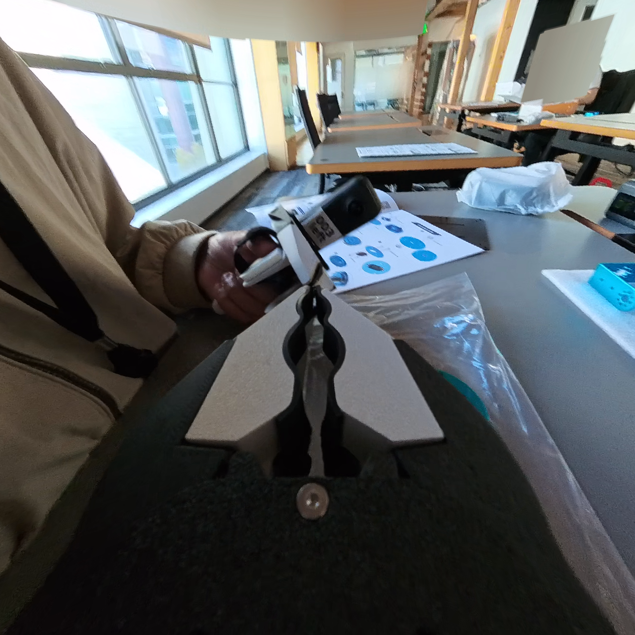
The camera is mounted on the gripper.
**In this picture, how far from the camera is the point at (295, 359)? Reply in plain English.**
The point at (295, 359) has a depth from the camera of 104 mm.

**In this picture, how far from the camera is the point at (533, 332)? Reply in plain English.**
The point at (533, 332) has a depth from the camera of 266 mm.

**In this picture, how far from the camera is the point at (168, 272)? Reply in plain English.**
The point at (168, 272) has a depth from the camera of 292 mm.

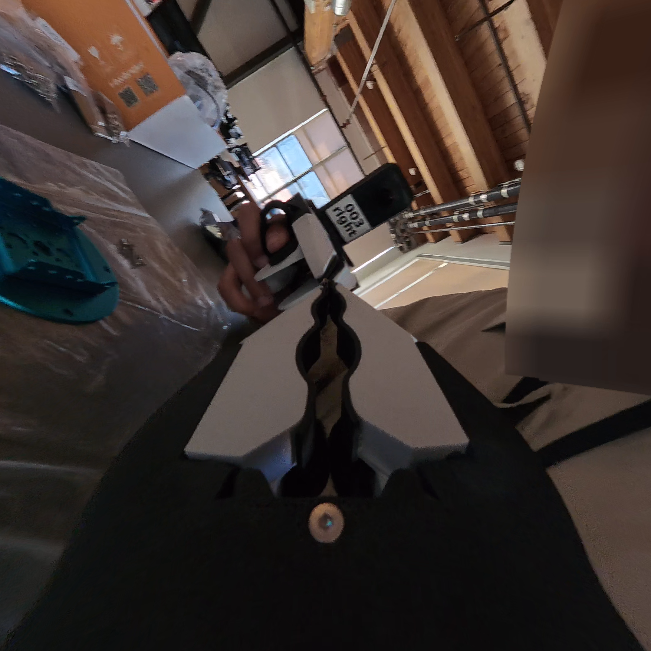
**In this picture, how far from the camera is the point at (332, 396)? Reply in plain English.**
The point at (332, 396) has a depth from the camera of 391 mm.

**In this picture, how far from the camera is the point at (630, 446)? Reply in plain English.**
The point at (630, 446) has a depth from the camera of 206 mm.

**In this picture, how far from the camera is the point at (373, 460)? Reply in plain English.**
The point at (373, 460) has a depth from the camera of 73 mm.

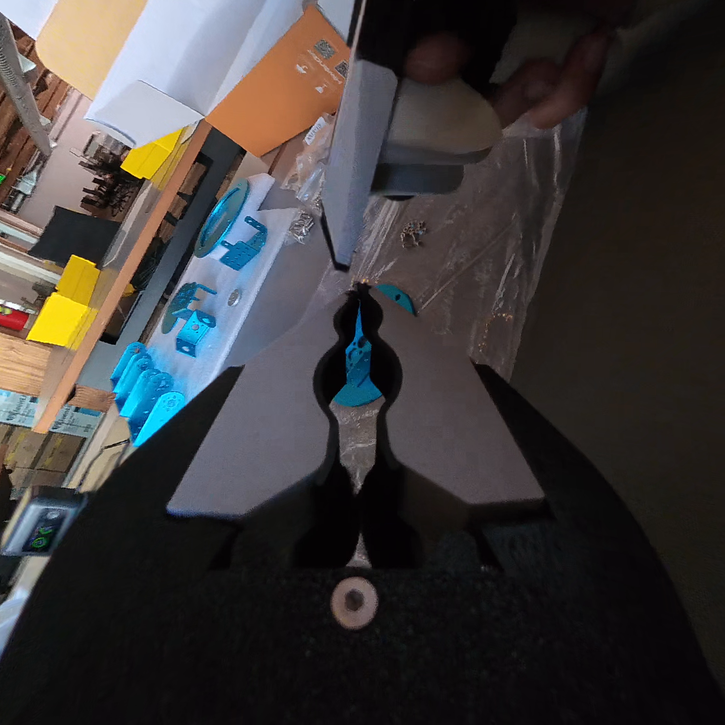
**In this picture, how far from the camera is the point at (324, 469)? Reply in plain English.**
The point at (324, 469) has a depth from the camera of 74 mm.

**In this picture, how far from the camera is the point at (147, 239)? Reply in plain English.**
The point at (147, 239) has a depth from the camera of 1110 mm.

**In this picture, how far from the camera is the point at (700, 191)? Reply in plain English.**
The point at (700, 191) has a depth from the camera of 141 mm.

